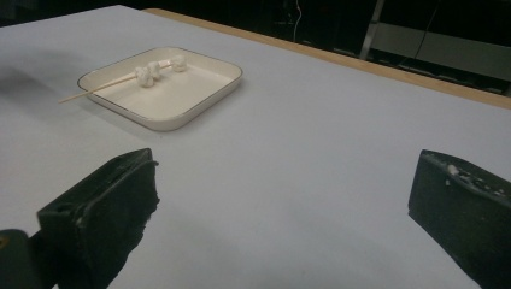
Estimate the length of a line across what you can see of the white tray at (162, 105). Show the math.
Actual size ≈ 15.6 cm
Opposite edges: (110, 109), (231, 64)
Size in pixels = √((231 - 110)² + (109 - 64)²) = 129 px
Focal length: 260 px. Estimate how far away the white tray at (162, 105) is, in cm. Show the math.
Distance = focal length × actual size / size in pixels = 260 × 15.6 / 129 = 31.4 cm
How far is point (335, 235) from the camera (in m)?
0.18
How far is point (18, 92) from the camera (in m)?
0.30
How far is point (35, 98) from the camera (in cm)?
29.3
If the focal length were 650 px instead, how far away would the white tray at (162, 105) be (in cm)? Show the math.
Distance = focal length × actual size / size in pixels = 650 × 15.6 / 129 = 78.6 cm
